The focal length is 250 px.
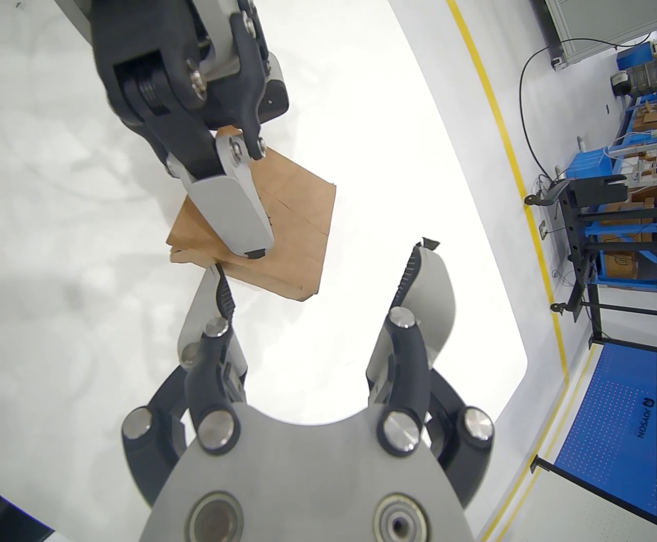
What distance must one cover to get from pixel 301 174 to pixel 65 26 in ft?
0.697

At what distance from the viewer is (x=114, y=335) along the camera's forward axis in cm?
19.1

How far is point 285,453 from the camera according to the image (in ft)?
0.177

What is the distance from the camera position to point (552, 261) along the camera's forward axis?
1.859m

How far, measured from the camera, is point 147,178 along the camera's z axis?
0.191 meters

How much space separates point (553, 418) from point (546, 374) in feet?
2.134

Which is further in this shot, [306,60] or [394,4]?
[394,4]

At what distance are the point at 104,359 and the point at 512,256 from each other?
207.9 centimetres

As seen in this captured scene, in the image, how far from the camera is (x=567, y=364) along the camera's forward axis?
86.46 inches

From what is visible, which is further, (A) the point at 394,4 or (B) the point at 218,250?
(A) the point at 394,4

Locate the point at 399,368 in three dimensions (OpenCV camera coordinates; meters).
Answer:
(0.026, 0.032, 0.073)

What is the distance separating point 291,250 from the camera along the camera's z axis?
0.462 ft

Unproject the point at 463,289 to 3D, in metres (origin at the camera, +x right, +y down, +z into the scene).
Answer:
(0.227, 0.038, 0.359)

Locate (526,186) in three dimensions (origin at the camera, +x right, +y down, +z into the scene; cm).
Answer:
(154.0, -56.5, 162.8)

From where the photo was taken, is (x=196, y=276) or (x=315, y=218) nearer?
(x=315, y=218)

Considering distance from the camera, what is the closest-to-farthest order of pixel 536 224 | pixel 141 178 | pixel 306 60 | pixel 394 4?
pixel 141 178, pixel 306 60, pixel 394 4, pixel 536 224

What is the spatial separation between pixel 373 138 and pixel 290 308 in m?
0.211

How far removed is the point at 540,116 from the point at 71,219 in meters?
2.715

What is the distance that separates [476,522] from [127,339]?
112.10 inches

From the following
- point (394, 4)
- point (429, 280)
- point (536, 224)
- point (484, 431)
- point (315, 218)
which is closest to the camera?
point (484, 431)

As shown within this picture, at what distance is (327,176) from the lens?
0.254 m

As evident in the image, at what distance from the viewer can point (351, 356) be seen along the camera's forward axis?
285 mm

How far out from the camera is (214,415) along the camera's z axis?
6.2 cm
